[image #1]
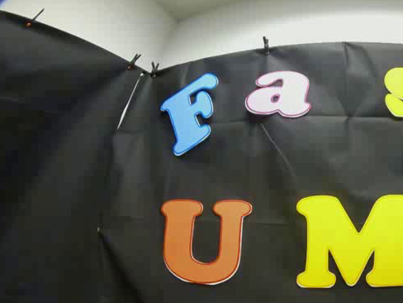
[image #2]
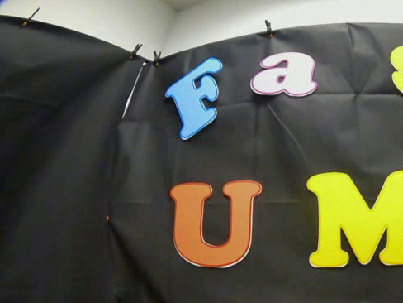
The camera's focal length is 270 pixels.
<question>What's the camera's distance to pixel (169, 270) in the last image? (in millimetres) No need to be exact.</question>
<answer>717</answer>
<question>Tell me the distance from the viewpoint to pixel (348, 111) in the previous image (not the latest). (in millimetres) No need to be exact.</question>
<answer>696</answer>
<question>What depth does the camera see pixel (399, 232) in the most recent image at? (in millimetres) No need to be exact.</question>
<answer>485</answer>
